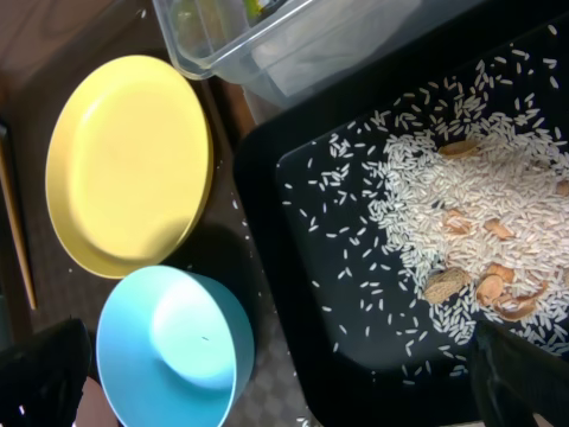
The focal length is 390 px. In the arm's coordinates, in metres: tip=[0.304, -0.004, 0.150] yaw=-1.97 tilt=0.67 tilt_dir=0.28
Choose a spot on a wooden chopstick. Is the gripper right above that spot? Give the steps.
Wooden chopstick: pixel (12, 212)
Going straight down, the gripper lands at: (389, 288)
Error right in the image ~ -0.374 m
Error up in the image ~ 0.055 m
Image right, in the arm's axes = (cos(yaw), sin(yaw)) = (cos(-1.97), sin(-1.97)) = (-0.389, -0.921)
Image up, in the arm's axes = (-sin(yaw), cos(yaw)) = (0.921, -0.389)
Move = error right * image right + error up * image up = -0.374 * (-0.389, -0.921) + 0.055 * (0.921, -0.389) = (0.196, 0.323) m
Goal = tip + move = (0.304, -0.004) + (0.196, 0.323) = (0.500, 0.319) m
Length of the move = sqrt(0.196**2 + 0.323**2) = 0.378 m
Lined up (within 0.02 m)? 0.378 >= 0.02, so no
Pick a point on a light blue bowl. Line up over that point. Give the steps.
Light blue bowl: pixel (176, 337)
Going straight down, the gripper lands at: (389, 288)
Error right in the image ~ -0.160 m
Error up in the image ~ -0.047 m
Image right, in the arm's axes = (cos(yaw), sin(yaw)) = (cos(-1.97), sin(-1.97)) = (-0.389, -0.921)
Image up, in the arm's axes = (-sin(yaw), cos(yaw)) = (0.921, -0.389)
Move = error right * image right + error up * image up = -0.160 * (-0.389, -0.921) + (-0.047) * (0.921, -0.389) = (0.019, 0.166) m
Goal = tip + move = (0.304, -0.004) + (0.019, 0.166) = (0.323, 0.162) m
Length of the move = sqrt(0.019**2 + 0.166**2) = 0.167 m
Lined up before the move (within 0.02 m)? 0.167 >= 0.02, so no
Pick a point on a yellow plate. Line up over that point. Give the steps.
Yellow plate: pixel (128, 166)
Going straight down, the gripper lands at: (389, 288)
Error right in the image ~ -0.217 m
Error up in the image ~ 0.092 m
Image right, in the arm's axes = (cos(yaw), sin(yaw)) = (cos(-1.97), sin(-1.97)) = (-0.389, -0.921)
Image up, in the arm's axes = (-sin(yaw), cos(yaw)) = (0.921, -0.389)
Move = error right * image right + error up * image up = -0.217 * (-0.389, -0.921) + 0.092 * (0.921, -0.389) = (0.169, 0.164) m
Goal = tip + move = (0.304, -0.004) + (0.169, 0.164) = (0.473, 0.160) m
Length of the move = sqrt(0.169**2 + 0.164**2) = 0.235 m
Lined up before the move (within 0.02 m)? 0.235 >= 0.02, so no
